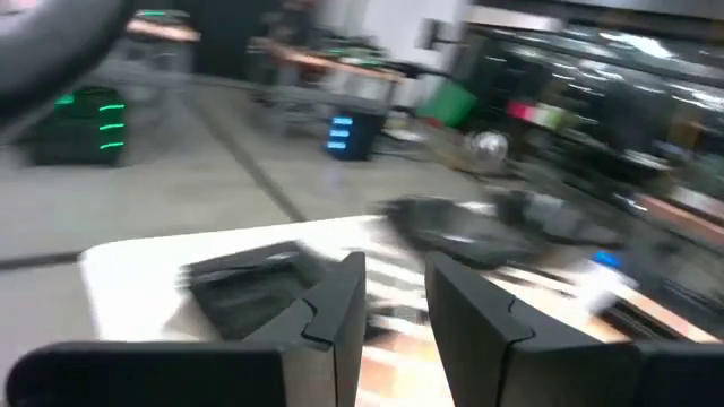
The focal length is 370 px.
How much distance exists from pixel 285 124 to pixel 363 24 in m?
1.384

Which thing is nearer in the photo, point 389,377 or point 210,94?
point 389,377

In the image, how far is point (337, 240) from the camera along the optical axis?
0.833 feet

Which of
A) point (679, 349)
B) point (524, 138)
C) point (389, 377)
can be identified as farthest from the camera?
point (524, 138)

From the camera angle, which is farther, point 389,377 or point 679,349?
point 389,377

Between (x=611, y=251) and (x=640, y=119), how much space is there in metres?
4.138

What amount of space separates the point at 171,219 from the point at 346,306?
201.1cm

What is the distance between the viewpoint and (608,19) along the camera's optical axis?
3721 millimetres

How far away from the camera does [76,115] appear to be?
75.59 inches

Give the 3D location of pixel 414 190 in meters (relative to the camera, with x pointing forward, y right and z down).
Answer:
(3.270, 0.447, -0.150)

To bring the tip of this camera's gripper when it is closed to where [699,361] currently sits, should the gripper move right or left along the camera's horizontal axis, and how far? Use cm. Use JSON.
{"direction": "right", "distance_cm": 2.2}

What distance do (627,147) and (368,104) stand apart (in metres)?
2.565

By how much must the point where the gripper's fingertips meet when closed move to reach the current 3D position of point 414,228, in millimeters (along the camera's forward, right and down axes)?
(135, 23, -5)

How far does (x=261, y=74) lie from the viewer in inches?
133.58

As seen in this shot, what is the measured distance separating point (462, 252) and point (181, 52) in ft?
9.050

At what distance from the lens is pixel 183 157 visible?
2.490 metres

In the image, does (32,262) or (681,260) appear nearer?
(32,262)

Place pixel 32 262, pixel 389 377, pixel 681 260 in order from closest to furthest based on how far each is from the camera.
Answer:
pixel 389 377 → pixel 32 262 → pixel 681 260

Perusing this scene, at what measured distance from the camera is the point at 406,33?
410.1cm

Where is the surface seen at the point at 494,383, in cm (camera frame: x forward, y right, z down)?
(6.3, 2.3, 3.1)

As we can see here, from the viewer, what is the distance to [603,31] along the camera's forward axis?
12.288 ft

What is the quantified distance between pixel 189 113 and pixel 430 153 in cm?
253.3

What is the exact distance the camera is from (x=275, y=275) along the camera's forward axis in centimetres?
18.2

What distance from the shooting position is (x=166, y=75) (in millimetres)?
2422

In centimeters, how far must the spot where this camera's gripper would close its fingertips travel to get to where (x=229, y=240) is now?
12.6

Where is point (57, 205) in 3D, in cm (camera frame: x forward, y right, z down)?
(167.7, -142.3, -1.0)

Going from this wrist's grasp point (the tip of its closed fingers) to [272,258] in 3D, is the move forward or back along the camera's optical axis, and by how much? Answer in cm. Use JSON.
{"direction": "forward", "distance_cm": 8.6}
